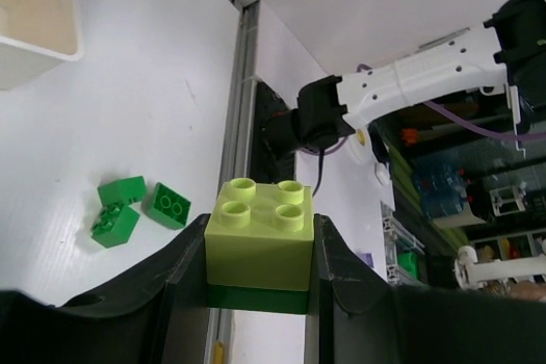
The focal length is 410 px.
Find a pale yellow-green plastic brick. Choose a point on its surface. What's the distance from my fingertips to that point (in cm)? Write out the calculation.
Where the fingertips would meet: at (250, 227), depth ≈ 14.9 cm
Pale yellow-green plastic brick: at (259, 235), depth ≈ 11.8 cm
Forward = object depth − fingertip depth = 11.8 − 14.9 = -3.1 cm
Right of the fingertips ≈ 0.4 cm
Down from the fingertips ≈ -0.1 cm
Total distance = √(forward² + right² + down²) = √((-3.1)² + 0.4² + (-0.1)²) = 3.1 cm
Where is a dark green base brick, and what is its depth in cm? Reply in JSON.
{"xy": [259, 300], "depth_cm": 12.7}
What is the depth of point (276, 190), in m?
0.143
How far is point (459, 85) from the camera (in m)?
0.483
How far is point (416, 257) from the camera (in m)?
1.071
